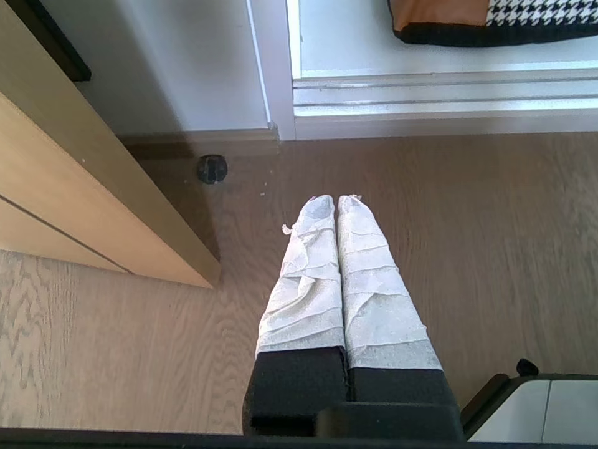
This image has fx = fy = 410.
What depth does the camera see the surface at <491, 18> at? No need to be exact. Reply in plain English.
About 74 cm.
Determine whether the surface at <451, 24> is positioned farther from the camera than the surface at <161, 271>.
yes
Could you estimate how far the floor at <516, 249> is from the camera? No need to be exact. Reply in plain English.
Approximately 76 cm.
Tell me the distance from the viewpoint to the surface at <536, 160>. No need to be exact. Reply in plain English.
That's 82 cm.
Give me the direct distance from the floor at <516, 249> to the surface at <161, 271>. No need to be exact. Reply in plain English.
I'd say 63 cm.
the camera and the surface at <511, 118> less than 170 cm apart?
yes
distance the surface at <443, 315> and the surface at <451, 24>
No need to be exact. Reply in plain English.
It comes to 53 cm.
